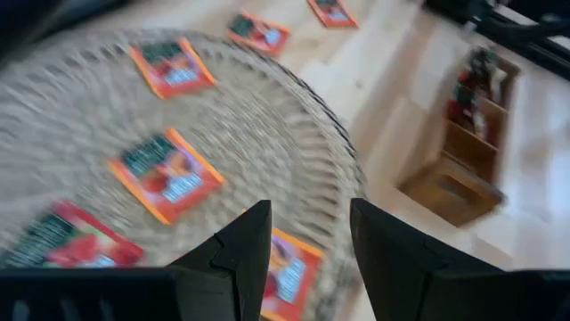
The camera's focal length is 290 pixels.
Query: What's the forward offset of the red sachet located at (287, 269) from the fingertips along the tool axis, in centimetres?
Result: 8.9 centimetres
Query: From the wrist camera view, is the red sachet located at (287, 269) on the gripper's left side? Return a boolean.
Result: true
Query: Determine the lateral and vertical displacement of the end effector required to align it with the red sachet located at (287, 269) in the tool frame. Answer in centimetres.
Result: 1.0 centimetres left; 10.2 centimetres down
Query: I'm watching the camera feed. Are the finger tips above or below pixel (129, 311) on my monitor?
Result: above
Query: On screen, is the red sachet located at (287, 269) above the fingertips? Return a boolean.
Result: false
